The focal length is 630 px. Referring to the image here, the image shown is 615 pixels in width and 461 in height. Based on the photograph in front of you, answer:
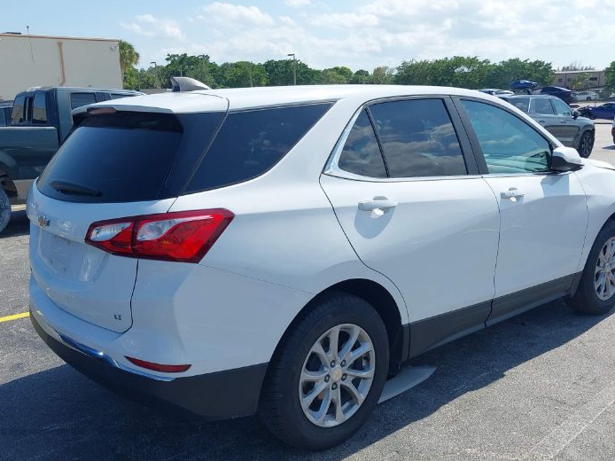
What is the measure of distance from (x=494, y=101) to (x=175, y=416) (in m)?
2.92

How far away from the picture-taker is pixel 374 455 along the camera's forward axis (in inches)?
122

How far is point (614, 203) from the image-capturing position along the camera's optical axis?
481 centimetres

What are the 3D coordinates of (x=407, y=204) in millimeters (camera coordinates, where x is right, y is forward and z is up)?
(521, 3295, 136)

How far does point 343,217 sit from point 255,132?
58 cm

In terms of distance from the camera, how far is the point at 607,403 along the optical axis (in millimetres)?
3598

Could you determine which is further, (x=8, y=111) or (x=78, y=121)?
(x=8, y=111)

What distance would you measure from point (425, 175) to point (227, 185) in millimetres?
1312

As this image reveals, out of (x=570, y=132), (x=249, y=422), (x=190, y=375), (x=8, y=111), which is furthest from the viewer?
(x=570, y=132)

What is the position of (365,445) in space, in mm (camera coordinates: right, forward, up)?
(297, 3195, -1101)

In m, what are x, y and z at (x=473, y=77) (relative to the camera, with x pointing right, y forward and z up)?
(18.26, 69.78, 16.81)

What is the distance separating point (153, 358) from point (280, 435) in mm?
789

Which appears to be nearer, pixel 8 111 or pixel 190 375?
pixel 190 375

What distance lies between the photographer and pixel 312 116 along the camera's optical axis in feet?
10.3

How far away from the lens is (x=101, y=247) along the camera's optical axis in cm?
267

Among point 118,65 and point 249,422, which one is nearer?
point 249,422

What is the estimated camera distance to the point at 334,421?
312 centimetres

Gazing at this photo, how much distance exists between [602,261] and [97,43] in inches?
1427

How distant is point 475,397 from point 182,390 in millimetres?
1888

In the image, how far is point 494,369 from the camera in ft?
13.4

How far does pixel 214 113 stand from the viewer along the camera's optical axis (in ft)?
9.30

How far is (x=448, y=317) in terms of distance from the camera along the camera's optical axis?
3619 mm

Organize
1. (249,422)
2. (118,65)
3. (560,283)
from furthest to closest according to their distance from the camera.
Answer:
1. (118,65)
2. (560,283)
3. (249,422)
